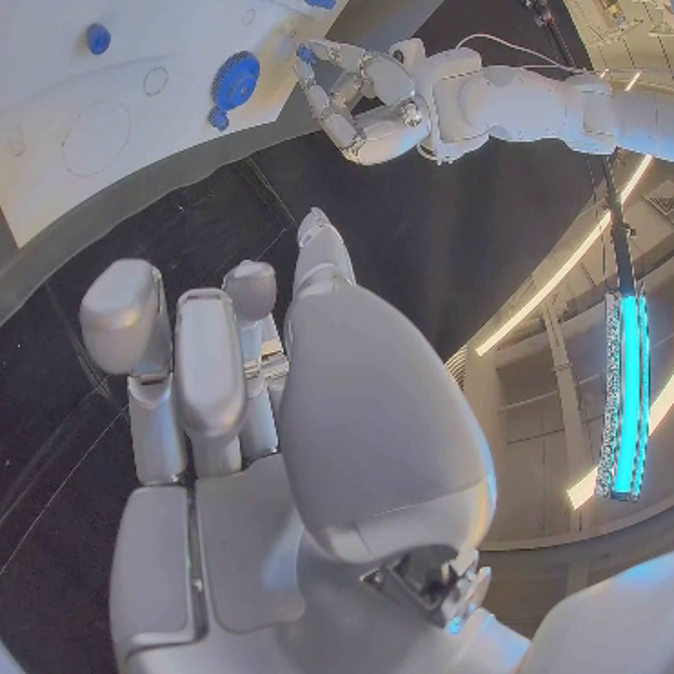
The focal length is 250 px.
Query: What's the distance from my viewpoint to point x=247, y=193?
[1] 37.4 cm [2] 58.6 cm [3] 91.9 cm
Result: [3]
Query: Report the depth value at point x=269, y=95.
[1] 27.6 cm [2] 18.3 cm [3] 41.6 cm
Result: [1]
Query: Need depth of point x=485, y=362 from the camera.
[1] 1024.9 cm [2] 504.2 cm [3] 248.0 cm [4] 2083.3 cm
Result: [3]
